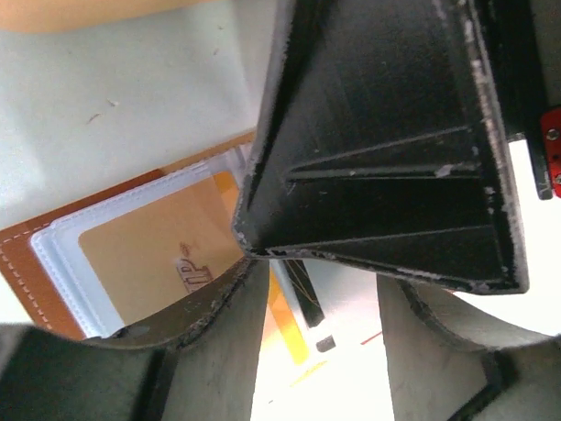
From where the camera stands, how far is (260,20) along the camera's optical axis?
0.151 metres

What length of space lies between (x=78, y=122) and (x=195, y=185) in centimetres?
4.4

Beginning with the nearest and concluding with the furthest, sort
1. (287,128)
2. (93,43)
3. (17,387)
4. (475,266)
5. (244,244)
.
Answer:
(17,387)
(475,266)
(287,128)
(244,244)
(93,43)

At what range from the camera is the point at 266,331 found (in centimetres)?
16.3

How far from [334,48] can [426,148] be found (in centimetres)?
2.6

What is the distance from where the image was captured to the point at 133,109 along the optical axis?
0.475ft

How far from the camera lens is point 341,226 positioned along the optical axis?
95 millimetres

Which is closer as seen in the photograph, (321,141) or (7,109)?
(321,141)

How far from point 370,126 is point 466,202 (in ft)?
0.077

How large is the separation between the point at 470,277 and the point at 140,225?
108 mm

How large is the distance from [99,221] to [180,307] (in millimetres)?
60

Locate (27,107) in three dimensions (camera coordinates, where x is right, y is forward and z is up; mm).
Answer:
(-82, 138, 34)

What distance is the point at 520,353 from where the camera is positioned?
4.0 centimetres

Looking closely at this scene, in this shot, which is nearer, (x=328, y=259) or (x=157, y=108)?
(x=328, y=259)

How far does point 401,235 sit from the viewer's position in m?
0.084

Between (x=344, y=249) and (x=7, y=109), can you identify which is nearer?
(x=344, y=249)

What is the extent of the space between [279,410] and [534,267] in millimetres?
152

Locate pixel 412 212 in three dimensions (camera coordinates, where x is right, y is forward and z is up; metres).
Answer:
(0.028, 0.079, 0.000)

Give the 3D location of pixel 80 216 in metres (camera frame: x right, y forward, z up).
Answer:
(-0.064, 0.135, -0.002)

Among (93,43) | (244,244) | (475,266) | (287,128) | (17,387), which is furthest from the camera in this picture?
(93,43)

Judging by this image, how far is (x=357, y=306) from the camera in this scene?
175 mm

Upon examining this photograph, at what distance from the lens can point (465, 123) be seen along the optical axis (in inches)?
2.55

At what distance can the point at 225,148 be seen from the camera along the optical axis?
0.493 feet
